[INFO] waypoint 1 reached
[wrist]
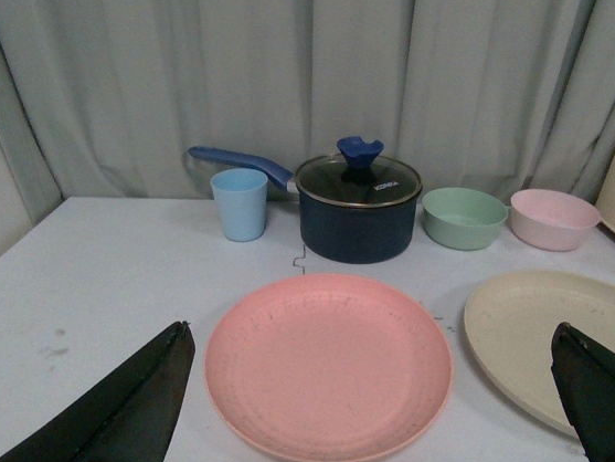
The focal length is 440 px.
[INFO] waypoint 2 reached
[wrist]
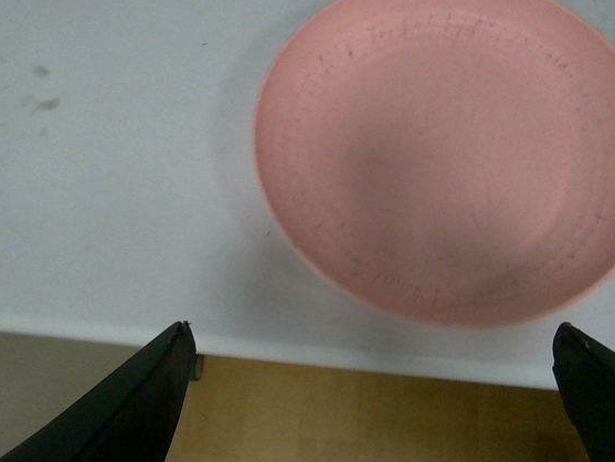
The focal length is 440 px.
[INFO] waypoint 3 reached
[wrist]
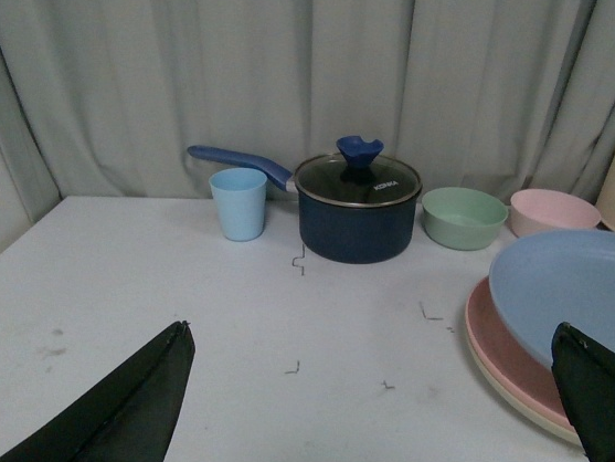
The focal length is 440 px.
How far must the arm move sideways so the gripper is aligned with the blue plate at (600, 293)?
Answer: right: 26.8 cm
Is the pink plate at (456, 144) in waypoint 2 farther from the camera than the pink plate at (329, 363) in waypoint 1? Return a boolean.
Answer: false
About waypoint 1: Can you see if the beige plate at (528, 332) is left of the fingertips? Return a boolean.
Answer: false
